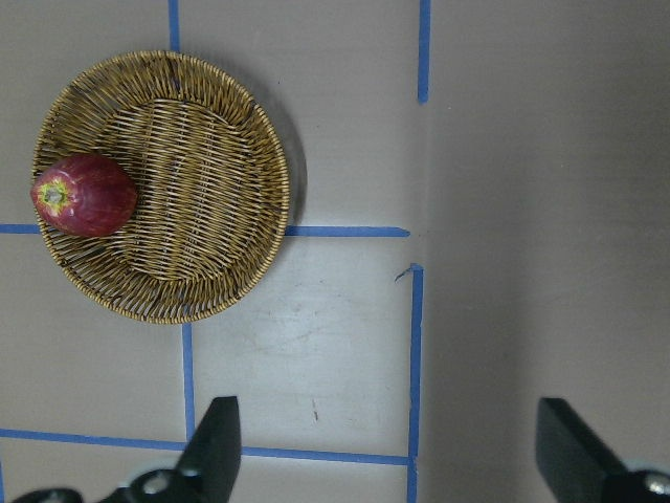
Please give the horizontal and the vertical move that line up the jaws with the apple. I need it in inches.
left 9.4; up 1.3
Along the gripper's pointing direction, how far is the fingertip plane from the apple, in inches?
10.5
